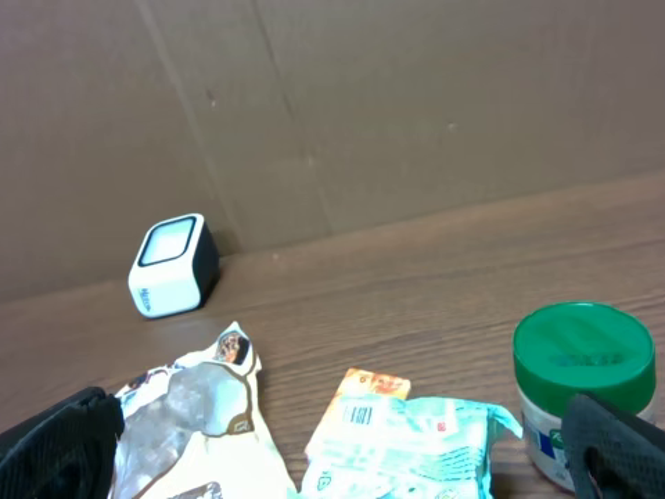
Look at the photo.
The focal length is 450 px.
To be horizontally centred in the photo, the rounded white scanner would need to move right.
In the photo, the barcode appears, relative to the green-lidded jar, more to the left.
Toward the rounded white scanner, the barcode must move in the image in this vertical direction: up.
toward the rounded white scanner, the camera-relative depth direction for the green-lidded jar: farther
